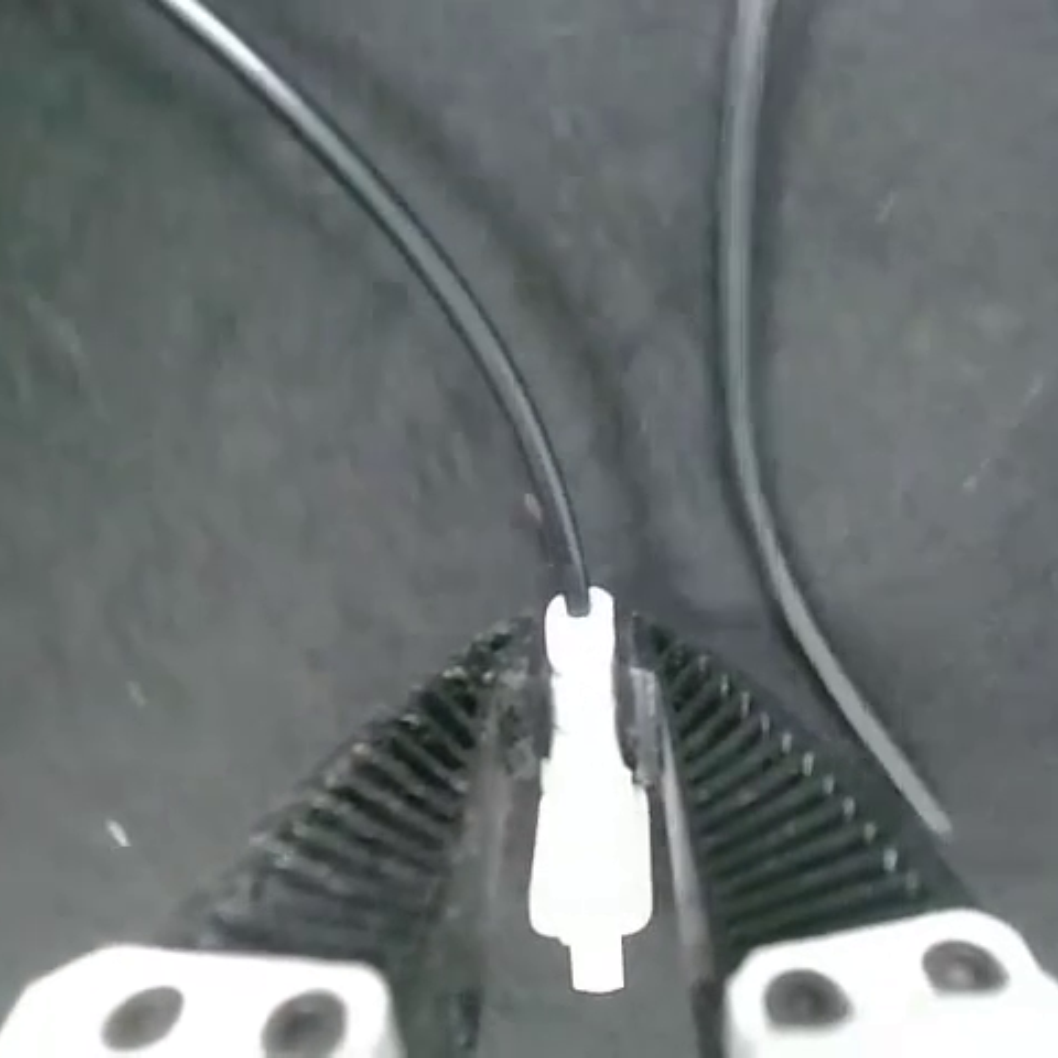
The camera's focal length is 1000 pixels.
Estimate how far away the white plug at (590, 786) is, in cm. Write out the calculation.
Actual span ≈ 4.4 cm
Endpoints: (590, 611), (590, 990)
Span in the image = 990 − 611 = 379 px
Distance from the camera = focal length × actual span ÷ span in the image = 1000 × 4.4 ÷ 379 = 11.6 cm
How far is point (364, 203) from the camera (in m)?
0.105
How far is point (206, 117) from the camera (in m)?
0.106
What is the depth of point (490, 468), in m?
0.122
